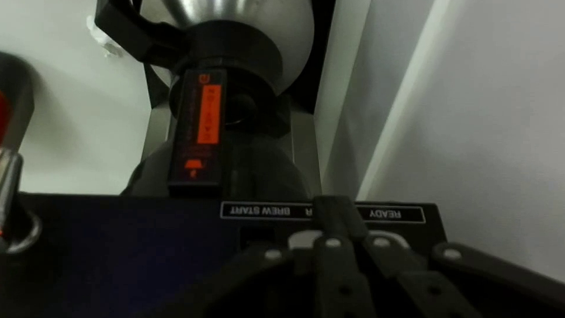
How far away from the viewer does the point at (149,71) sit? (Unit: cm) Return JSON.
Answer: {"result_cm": 50.6}
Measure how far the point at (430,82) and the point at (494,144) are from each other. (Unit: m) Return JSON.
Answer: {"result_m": 0.100}
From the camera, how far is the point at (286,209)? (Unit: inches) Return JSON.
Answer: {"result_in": 7.4}
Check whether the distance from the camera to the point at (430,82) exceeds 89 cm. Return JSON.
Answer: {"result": false}
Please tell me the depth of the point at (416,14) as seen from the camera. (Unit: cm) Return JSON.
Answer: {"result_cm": 36.7}
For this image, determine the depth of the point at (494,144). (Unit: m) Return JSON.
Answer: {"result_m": 0.282}
